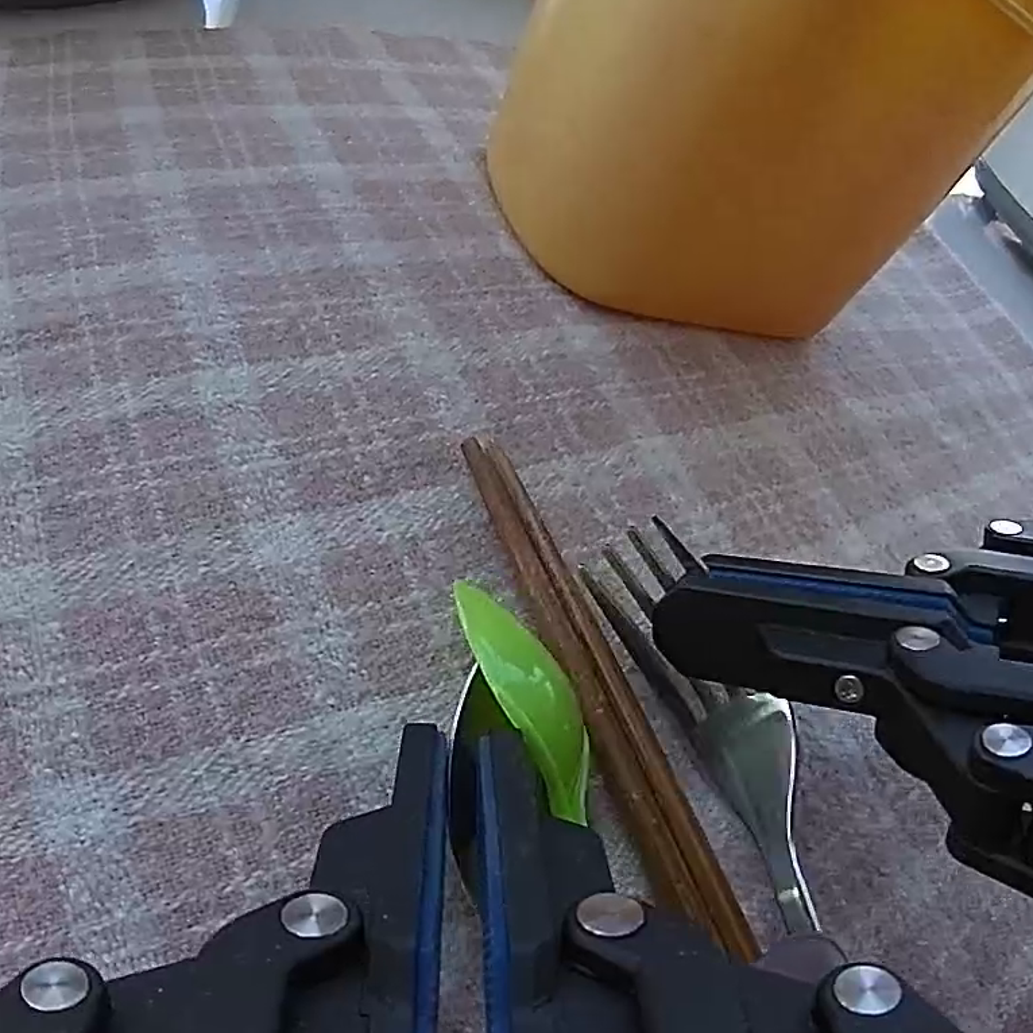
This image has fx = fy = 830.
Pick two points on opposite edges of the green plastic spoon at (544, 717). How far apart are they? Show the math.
True size ≈ 4.1 cm
Endpoints: (477, 586), (587, 799)
Apparent size = √((587 − 477)² + (799 − 586)²) = 240 px
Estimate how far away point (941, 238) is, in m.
0.400
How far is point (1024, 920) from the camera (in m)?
0.155
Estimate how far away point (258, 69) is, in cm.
25.1
